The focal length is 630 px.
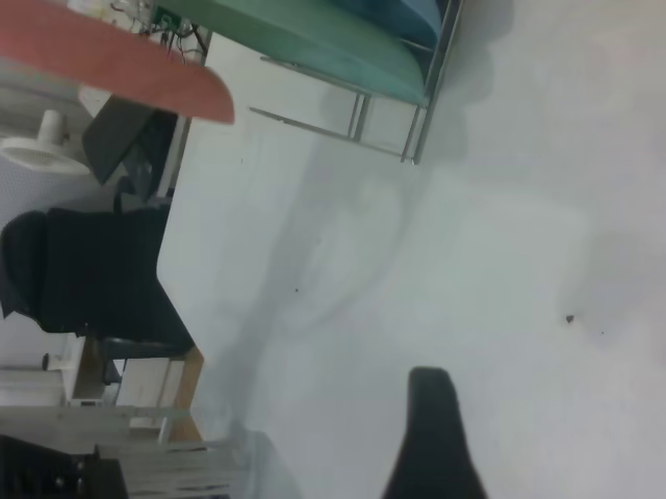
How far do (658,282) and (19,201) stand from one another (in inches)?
114.78

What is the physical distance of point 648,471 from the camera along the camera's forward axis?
0.278 meters

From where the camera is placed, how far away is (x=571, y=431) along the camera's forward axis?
12.31 inches

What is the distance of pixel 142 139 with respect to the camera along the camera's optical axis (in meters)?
1.432

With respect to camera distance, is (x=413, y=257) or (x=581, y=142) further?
(x=413, y=257)

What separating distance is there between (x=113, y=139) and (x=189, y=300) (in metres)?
0.779

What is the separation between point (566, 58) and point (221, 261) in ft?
1.543

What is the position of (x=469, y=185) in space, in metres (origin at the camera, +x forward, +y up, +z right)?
(0.396, 0.043, 0.089)

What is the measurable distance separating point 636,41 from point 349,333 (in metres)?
0.277

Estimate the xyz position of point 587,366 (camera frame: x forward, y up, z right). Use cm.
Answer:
(31.0, -5.4, 12.6)

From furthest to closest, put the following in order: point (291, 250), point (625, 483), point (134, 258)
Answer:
point (134, 258)
point (291, 250)
point (625, 483)

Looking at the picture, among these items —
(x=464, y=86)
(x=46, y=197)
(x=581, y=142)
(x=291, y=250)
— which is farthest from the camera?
(x=46, y=197)

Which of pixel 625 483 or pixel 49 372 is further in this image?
pixel 49 372

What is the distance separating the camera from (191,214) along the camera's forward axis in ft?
2.733

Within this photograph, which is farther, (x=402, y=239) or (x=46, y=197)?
(x=46, y=197)

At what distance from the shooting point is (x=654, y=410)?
279mm

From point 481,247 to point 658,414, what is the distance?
0.136 meters

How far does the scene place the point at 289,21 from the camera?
0.338 m

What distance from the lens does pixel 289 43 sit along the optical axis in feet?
1.269

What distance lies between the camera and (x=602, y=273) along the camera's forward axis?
31.0 centimetres

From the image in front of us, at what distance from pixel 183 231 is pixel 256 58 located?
0.868ft

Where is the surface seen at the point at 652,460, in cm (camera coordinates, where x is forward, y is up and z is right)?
(27.7, -8.9, 14.1)

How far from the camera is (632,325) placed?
29.3 cm
